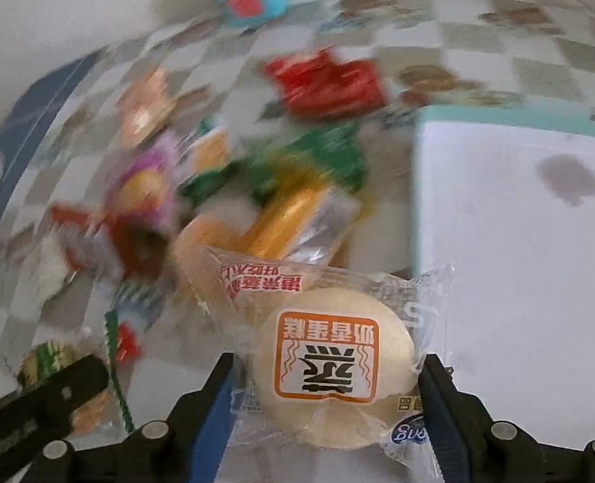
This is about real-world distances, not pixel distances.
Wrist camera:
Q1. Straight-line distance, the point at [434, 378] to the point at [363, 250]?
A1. approx. 13.0 cm

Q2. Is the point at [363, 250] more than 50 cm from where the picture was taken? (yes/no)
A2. no

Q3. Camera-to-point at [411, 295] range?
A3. approx. 11.4 cm

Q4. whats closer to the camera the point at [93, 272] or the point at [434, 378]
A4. the point at [434, 378]

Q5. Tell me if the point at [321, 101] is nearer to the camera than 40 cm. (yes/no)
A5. yes

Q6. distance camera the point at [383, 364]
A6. approx. 9.5 cm

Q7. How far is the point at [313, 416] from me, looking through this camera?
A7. approx. 8.9 cm

